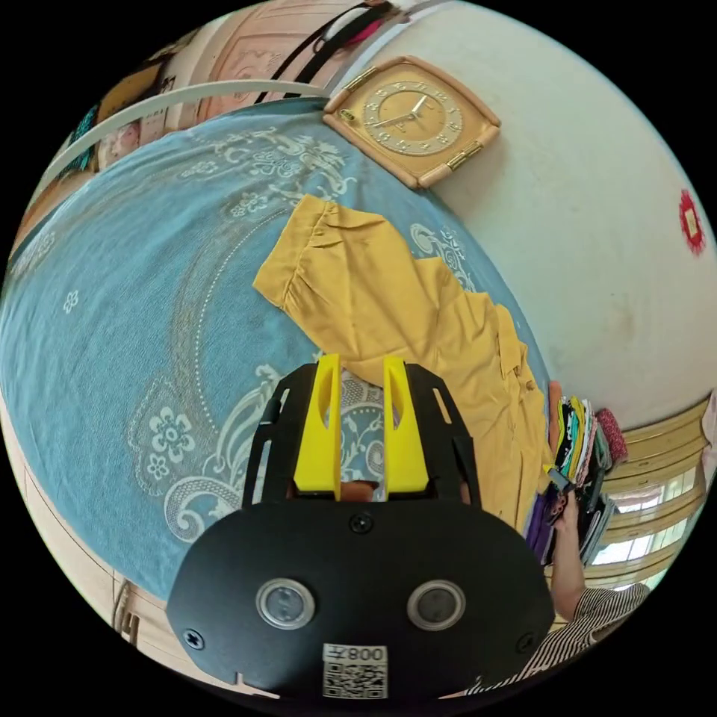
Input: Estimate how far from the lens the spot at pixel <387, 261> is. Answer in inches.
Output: Around 9.5 in
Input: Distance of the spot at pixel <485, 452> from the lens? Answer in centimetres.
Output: Around 29.6 cm
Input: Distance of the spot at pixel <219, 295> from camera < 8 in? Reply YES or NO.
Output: YES
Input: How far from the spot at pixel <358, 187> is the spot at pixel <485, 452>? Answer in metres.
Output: Around 0.488 m
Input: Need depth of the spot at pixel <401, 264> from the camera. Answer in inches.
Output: Around 9.6 in
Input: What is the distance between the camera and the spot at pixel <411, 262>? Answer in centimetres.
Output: Around 25.7 cm
